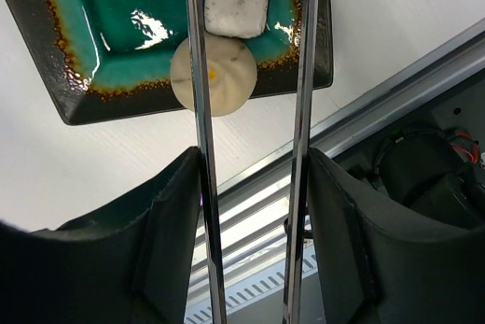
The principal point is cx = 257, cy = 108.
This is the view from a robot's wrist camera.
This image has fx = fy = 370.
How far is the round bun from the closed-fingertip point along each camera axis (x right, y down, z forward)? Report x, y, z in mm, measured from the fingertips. (-15, -49, 86)
